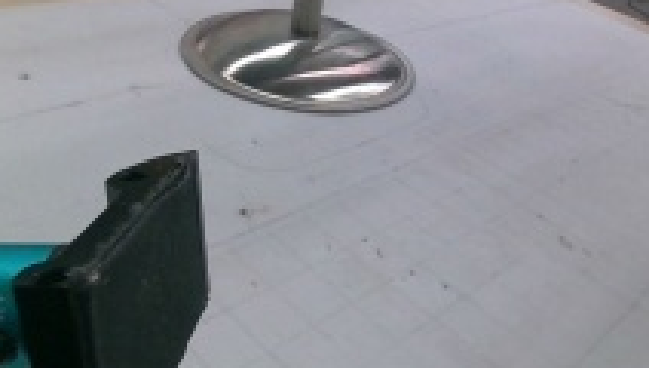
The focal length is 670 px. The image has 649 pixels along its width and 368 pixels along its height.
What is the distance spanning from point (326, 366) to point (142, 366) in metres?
0.15

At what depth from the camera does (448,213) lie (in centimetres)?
30.7

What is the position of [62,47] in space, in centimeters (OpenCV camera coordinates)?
(-14.9, -7.8, 38.9)

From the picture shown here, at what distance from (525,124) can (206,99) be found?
0.19 metres

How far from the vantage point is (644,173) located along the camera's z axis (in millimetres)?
369

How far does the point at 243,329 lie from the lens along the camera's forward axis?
0.23m

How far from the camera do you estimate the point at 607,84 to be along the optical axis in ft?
1.56

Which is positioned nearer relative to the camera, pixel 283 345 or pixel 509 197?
pixel 283 345

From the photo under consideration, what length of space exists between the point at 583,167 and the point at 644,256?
3.05 inches

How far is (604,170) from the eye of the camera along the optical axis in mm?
364

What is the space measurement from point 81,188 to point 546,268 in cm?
20.0

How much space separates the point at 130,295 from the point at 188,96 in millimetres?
298

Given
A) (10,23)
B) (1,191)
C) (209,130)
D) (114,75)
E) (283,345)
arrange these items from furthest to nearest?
(10,23)
(114,75)
(209,130)
(1,191)
(283,345)

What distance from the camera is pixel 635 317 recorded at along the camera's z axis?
0.26m

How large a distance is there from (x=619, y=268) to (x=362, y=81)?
0.600ft

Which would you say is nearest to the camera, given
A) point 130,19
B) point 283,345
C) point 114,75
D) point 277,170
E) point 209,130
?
point 283,345

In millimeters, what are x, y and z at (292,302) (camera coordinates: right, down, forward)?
(-11, 43, 247)

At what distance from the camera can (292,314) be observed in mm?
242

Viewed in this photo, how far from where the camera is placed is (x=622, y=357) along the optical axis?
24.5cm

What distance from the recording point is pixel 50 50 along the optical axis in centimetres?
38.5

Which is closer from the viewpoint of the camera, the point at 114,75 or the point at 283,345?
the point at 283,345

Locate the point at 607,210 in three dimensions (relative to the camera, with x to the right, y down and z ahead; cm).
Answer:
(14.5, 1.3, 33.0)

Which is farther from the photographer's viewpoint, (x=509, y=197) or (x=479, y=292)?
(x=509, y=197)
